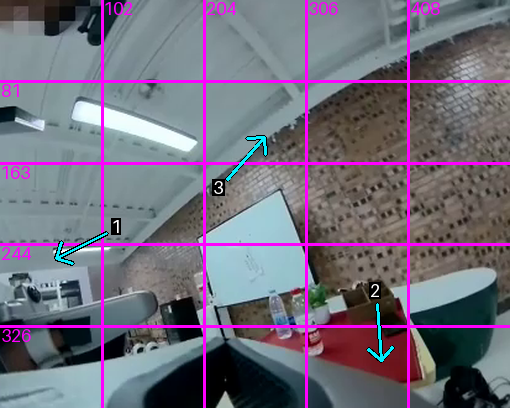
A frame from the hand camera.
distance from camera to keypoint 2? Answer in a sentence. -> From where the picture was taken, keypoint 2 is about 0.33m away.
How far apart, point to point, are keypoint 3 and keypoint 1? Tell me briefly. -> Taking depth into account, keypoint 3 and keypoint 1 are 5.30m apart.
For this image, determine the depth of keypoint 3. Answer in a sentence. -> The distance between the camera and keypoint 3 comes out to 2.31m.
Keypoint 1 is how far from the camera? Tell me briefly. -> Keypoint 1 is at a depth of 2.91m.
